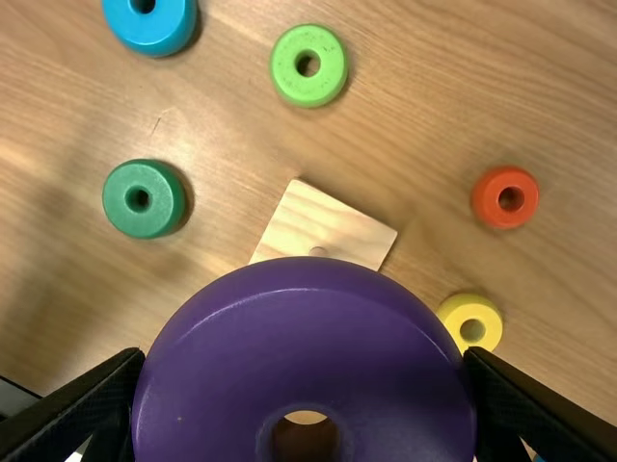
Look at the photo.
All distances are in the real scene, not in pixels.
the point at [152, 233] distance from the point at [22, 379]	18.8 centimeters
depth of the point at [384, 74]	26.2 centimeters
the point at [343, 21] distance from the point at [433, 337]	24.7 centimeters
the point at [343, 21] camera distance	25.7 centimeters
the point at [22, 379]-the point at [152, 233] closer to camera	the point at [152, 233]
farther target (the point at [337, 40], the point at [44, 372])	the point at [44, 372]
